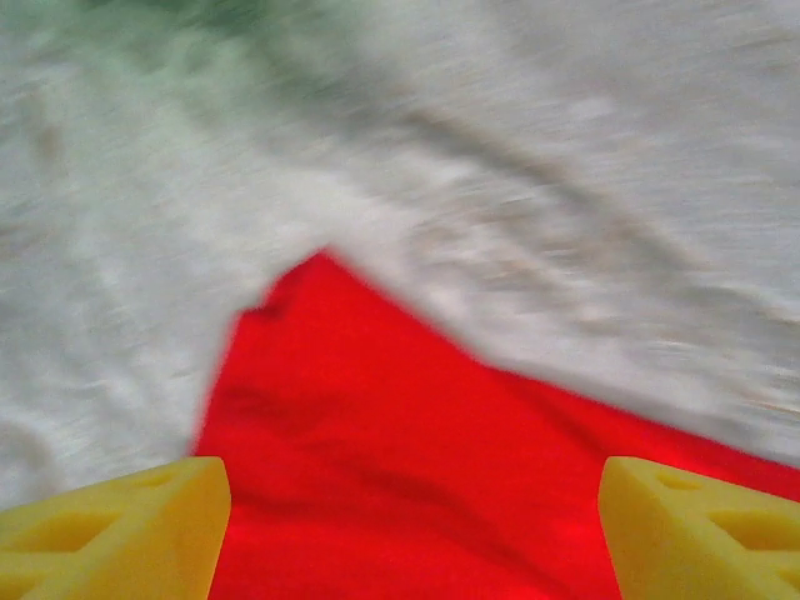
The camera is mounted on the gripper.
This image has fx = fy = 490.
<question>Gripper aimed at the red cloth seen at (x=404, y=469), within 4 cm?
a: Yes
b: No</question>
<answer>b: No</answer>
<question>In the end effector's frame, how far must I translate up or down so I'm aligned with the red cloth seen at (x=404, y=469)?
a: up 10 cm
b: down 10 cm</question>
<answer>b: down 10 cm</answer>
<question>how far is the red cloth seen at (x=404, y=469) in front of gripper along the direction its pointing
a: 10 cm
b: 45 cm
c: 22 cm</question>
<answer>a: 10 cm</answer>
